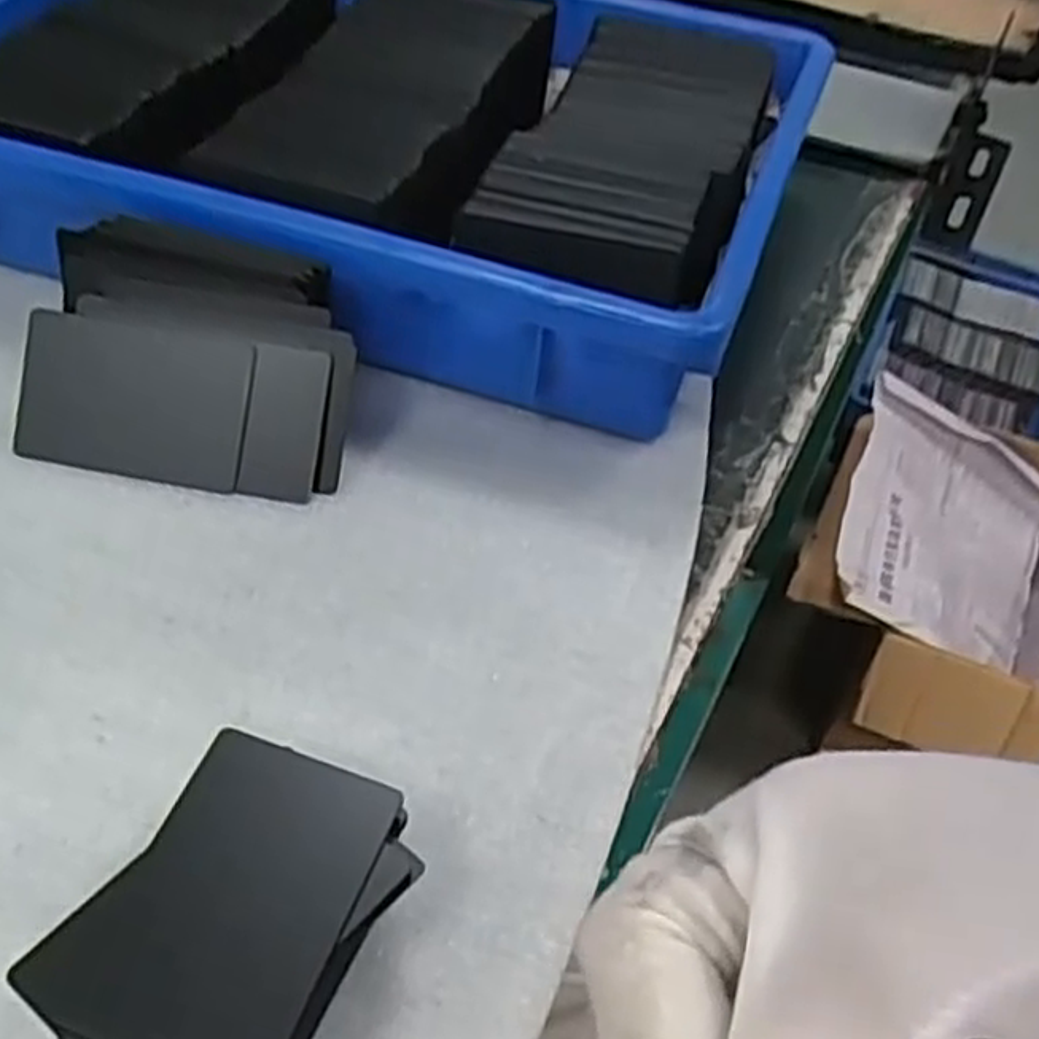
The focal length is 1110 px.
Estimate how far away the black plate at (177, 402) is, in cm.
40.4
